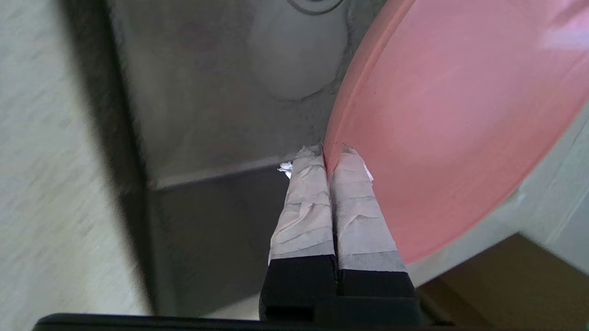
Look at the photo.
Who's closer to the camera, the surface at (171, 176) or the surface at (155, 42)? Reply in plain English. the surface at (155, 42)
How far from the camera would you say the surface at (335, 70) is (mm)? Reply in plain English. The depth is 456 millimeters.
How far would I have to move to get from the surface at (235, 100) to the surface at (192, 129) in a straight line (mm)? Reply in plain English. That's roughly 68 millimeters.
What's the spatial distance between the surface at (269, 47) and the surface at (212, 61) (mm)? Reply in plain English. Straight line: 79 millimeters.
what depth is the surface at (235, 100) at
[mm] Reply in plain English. It's roughly 399 millimeters from the lens.
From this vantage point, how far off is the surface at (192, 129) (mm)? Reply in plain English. 388 millimeters, roughly.
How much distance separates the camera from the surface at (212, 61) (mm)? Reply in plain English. It's roughly 365 millimeters from the lens.
